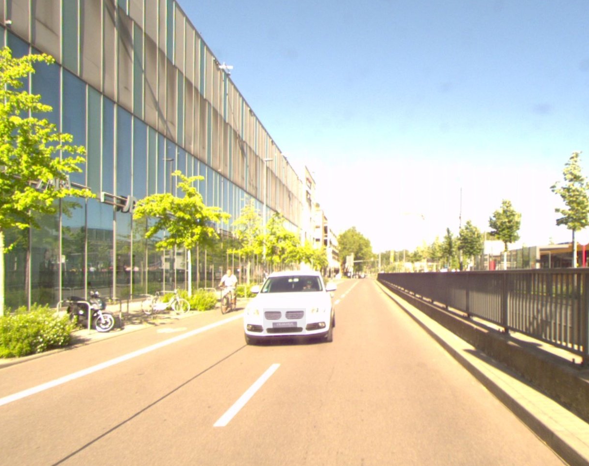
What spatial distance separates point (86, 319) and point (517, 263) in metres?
25.7

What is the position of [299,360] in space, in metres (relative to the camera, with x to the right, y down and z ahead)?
(0.18, 2.48, 8.48)

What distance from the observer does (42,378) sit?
8.31m

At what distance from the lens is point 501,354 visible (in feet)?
18.7

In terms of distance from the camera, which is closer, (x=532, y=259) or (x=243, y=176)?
(x=532, y=259)

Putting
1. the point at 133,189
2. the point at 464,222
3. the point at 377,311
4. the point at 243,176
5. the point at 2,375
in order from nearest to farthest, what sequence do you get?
the point at 2,375
the point at 377,311
the point at 133,189
the point at 464,222
the point at 243,176

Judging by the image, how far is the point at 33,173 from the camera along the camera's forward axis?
10.7m

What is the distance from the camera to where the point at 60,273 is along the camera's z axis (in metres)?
17.8

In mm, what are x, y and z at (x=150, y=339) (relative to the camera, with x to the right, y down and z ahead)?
(-3642, 2871, 12233)

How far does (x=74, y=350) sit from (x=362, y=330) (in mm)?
7097

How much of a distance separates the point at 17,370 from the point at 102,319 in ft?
12.3

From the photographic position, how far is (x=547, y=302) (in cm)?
474

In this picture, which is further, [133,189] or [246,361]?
[133,189]

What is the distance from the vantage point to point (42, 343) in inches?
387

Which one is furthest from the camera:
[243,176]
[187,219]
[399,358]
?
[243,176]

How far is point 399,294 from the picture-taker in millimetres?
24874

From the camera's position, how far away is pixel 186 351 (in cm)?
1028

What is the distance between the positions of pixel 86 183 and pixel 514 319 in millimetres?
18051

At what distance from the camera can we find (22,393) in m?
7.26

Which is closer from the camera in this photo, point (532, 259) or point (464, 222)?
point (532, 259)

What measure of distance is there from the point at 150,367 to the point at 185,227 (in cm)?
1172

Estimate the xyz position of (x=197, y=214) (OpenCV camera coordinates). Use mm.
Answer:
(-3820, -707, 19597)

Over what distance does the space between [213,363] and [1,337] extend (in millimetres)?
4217
